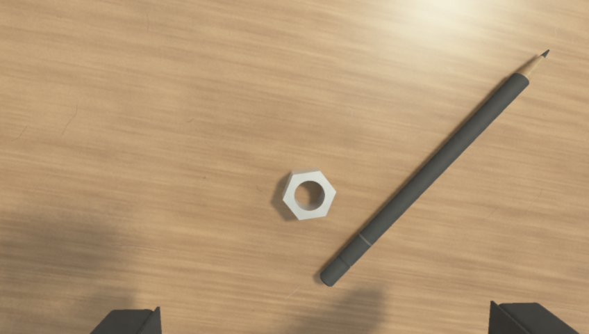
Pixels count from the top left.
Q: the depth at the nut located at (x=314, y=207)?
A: About 14.0 cm.
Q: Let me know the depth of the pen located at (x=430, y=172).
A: It's roughly 13.9 cm from the lens.
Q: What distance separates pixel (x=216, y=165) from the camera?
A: 14.1 cm or so.
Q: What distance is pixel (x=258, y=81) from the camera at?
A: That's 13.6 cm.
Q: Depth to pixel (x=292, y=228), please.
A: Estimated at 14.8 cm.
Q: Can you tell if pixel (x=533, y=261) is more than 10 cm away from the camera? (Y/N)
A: Y
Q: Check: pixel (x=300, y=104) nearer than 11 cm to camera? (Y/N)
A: N
